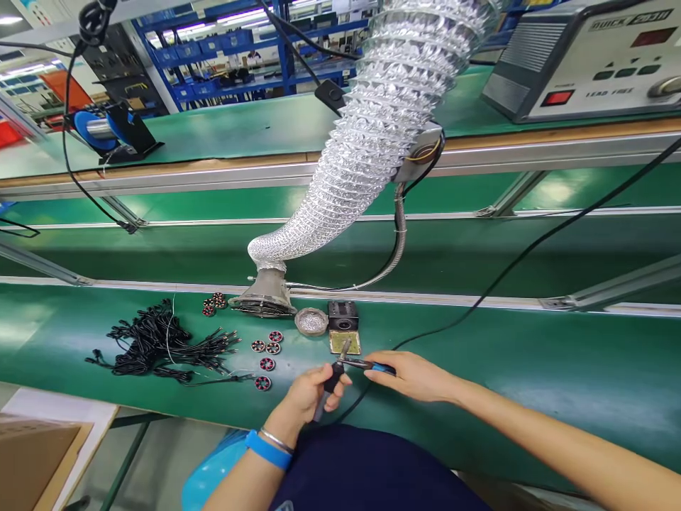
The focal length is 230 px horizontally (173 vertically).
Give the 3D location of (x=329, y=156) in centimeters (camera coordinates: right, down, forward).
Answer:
(-1.3, -13.6, 24.3)

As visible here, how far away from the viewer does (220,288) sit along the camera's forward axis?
69.7 cm

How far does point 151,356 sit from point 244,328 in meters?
0.26

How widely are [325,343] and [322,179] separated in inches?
21.00

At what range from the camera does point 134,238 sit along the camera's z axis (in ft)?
2.94

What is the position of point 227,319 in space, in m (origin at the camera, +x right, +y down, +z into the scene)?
(-0.329, 0.253, 0.606)

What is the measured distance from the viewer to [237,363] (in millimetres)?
522

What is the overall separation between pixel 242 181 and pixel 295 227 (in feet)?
0.65

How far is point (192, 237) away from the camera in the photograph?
104.7cm

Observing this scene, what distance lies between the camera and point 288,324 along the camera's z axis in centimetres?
61.5

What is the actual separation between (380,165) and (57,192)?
0.68m

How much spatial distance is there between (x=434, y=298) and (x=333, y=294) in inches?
10.85

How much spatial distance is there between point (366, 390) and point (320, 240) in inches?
19.16

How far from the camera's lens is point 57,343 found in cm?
48.2

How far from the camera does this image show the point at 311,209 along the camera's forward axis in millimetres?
302

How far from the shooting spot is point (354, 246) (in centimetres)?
89.2

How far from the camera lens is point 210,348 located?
0.51 meters

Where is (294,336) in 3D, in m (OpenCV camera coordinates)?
(-0.122, 0.288, 0.593)
